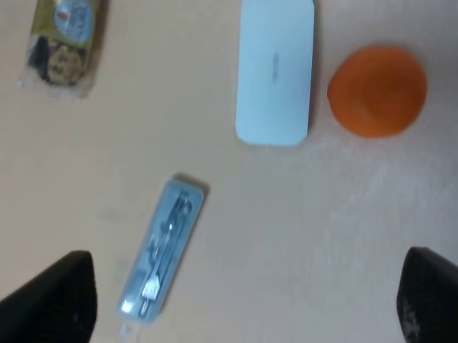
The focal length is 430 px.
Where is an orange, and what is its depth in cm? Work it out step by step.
Position in the image: (377, 88)
Opposite edges: (343, 126), (413, 56)
Span in the image = sqrt((413 - 343)^2 + (126 - 56)^2) = 99 px
Physical span ≈ 7.2 cm
Distance from the camera = focal length * physical span / span in the image = 430 * 7.2 / 99 = 31.3 cm
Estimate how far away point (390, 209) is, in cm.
34.4
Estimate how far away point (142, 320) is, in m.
0.348
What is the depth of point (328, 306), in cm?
34.0
